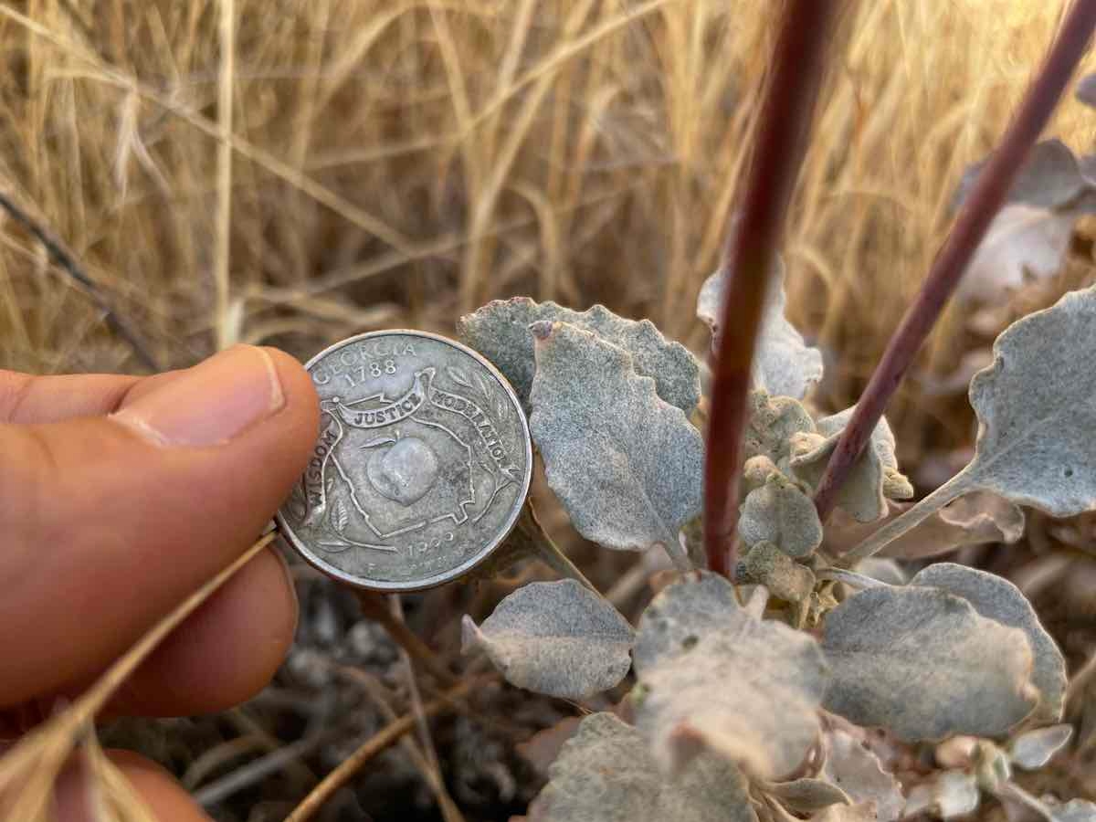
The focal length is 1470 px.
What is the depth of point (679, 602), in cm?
10.8
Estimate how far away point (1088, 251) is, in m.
0.193
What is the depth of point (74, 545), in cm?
12.7
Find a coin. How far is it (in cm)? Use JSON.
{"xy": [409, 461], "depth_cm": 14.0}
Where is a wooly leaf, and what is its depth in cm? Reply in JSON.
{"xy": [599, 321], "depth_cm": 13.2}
